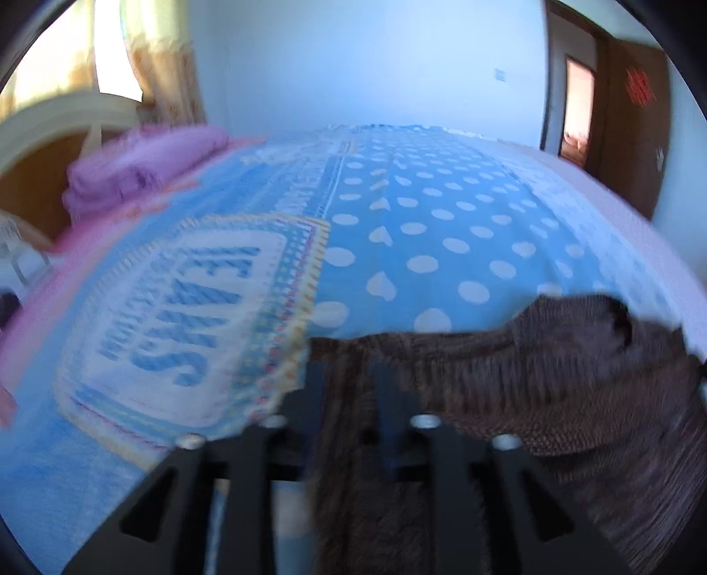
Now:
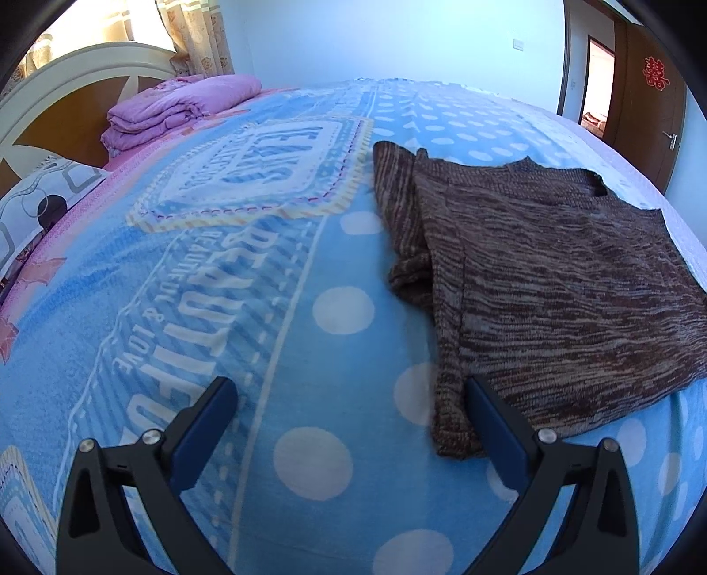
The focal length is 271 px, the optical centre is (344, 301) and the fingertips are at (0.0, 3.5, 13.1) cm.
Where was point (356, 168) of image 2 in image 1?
[288, 368]
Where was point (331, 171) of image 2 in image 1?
[253, 377]
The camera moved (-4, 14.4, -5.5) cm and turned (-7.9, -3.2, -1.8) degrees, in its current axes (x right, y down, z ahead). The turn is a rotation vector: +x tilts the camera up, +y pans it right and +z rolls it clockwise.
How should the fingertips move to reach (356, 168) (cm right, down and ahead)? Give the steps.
Match in image 1: (288, 368)
Lens distortion: too large to triangulate
Depth by eye ≈ 23.2 cm
Right of the camera ≈ 1.1 cm
Down from the camera ≈ -12.4 cm
Offset = (right, down, depth) - fingertips = (1.1, -12.4, 23.2) - (0.0, 3.5, 13.1) = (1.1, -15.9, 10.1) cm
Between the fingers? no
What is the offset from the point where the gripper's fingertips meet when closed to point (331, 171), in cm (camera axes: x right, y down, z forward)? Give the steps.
Match in image 1: (253, 377)
Lens distortion: too large to triangulate
Depth by eye ≈ 23.0 cm
Right of the camera ≈ -1.2 cm
Down from the camera ≈ -12.0 cm
Offset = (right, down, depth) - fingertips = (-1.2, -12.0, 23.0) - (0.0, 3.5, 13.1) = (-1.2, -15.5, 9.9) cm
Between the fingers? no
